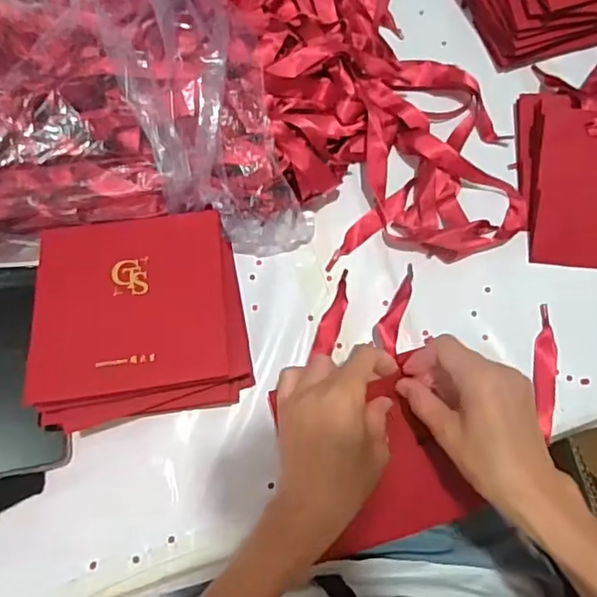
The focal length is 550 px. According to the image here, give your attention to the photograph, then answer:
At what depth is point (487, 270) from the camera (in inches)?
19.17

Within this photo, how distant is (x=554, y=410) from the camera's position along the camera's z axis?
456mm

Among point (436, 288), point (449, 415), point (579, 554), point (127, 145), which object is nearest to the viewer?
point (579, 554)

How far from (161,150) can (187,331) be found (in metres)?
0.14

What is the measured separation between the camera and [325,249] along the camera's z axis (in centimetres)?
49.9

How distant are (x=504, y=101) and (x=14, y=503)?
562 mm

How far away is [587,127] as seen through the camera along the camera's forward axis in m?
0.46

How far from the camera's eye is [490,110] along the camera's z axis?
1.750 feet

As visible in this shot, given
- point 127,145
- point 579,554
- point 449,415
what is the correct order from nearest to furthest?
point 579,554 < point 449,415 < point 127,145

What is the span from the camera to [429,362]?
1.341ft

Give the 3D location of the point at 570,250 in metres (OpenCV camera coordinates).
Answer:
(0.245, -0.044, 0.481)

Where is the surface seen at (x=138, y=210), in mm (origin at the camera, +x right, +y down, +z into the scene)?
(-128, -72, 450)

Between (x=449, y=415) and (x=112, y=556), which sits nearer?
(x=449, y=415)

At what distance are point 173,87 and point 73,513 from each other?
0.34 m

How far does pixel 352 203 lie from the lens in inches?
20.11

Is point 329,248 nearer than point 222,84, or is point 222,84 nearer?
point 222,84

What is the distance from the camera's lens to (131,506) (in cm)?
46.0

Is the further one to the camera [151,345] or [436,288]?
[436,288]

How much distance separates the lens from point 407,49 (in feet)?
1.82

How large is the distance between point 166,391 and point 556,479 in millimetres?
275

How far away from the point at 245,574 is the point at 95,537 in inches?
6.66

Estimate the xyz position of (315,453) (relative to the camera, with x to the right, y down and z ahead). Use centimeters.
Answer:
(1.1, 9.7, 36.2)

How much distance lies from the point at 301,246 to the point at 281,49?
0.594 feet
